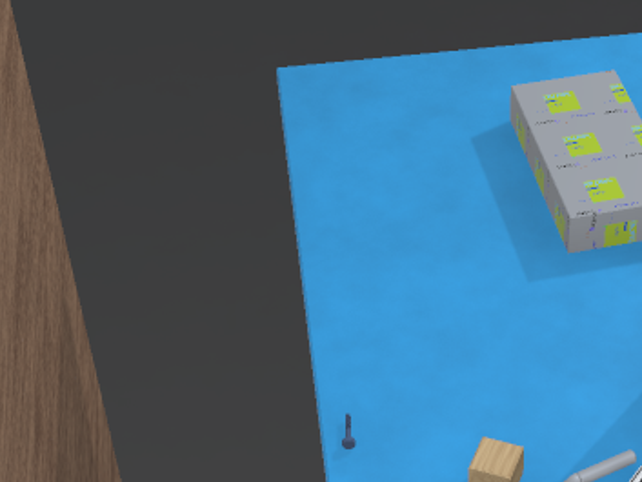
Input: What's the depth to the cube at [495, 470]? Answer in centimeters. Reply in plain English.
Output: The cube at [495, 470] appears at a camera distance of 110 centimeters.
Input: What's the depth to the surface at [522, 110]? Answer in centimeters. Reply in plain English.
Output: The surface at [522, 110] appears at a camera distance of 138 centimeters.
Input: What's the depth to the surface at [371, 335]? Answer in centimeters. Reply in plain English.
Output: The surface at [371, 335] appears at a camera distance of 125 centimeters.
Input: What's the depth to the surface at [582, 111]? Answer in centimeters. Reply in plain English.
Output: The surface at [582, 111] appears at a camera distance of 138 centimeters.
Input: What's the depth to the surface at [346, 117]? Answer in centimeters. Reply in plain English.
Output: The surface at [346, 117] appears at a camera distance of 145 centimeters.
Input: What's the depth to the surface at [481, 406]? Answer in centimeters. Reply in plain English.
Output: The surface at [481, 406] appears at a camera distance of 119 centimeters.
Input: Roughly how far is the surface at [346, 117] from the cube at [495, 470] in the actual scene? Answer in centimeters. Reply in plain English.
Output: A straight line from the surface at [346, 117] to the cube at [495, 470] would be 45 centimeters long.
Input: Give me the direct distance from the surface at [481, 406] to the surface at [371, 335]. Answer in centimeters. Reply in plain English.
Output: The direct distance between the surface at [481, 406] and the surface at [371, 335] works out to 11 centimeters.
